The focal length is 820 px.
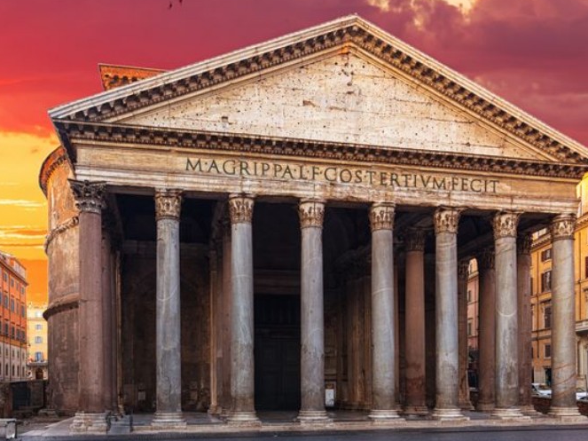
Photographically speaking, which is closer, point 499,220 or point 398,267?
point 499,220

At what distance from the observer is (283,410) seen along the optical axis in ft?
113

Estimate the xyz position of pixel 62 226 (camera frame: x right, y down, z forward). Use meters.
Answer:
(-10.99, 0.29, 38.37)

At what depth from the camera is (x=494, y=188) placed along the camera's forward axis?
28.4m

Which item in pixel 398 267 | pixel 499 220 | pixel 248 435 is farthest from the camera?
pixel 398 267

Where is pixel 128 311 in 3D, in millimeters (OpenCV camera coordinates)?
(-7019, 3823, 34319)

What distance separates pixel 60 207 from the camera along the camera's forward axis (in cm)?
3966

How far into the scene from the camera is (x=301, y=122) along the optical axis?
26319 millimetres

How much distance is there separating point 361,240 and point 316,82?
10.2 metres

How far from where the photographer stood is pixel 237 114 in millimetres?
25729

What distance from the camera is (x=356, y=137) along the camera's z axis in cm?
2680

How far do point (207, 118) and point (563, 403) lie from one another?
51.3 ft

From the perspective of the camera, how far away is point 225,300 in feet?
96.6

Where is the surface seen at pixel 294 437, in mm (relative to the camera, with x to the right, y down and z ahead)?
(19, 6060, 22926)

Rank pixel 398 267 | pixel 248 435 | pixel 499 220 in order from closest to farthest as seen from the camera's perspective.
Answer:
pixel 248 435 → pixel 499 220 → pixel 398 267

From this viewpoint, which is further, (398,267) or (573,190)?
(398,267)

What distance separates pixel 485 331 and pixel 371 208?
27.8ft

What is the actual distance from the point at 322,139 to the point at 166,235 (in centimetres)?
584

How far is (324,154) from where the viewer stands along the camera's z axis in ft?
86.2

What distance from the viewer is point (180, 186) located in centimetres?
2489

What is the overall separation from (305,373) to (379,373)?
2.45 meters

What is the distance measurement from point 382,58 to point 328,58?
1.85 m
